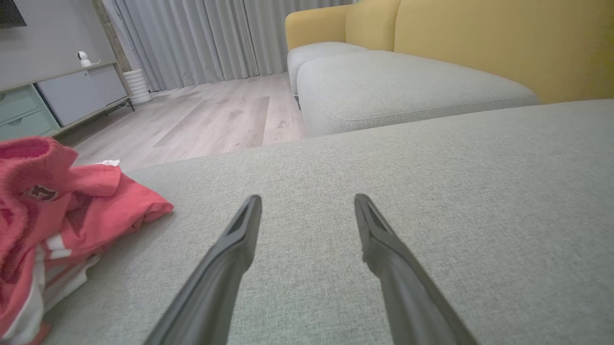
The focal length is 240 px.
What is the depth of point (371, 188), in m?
0.231
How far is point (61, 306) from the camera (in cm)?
16.9
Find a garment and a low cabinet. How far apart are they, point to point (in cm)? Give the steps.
Garment: at (63, 206), depth ≈ 16.8 cm
Low cabinet: at (53, 100), depth ≈ 150.2 cm
Difference across the image ≈ 165.6 cm
Depth difference = 150.2 - 16.8 = 133.4 cm
Straight-line distance = √(difference across the image² + depth difference²) = √(165.6² + 133.4²) = 212.6 cm
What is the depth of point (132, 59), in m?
2.891
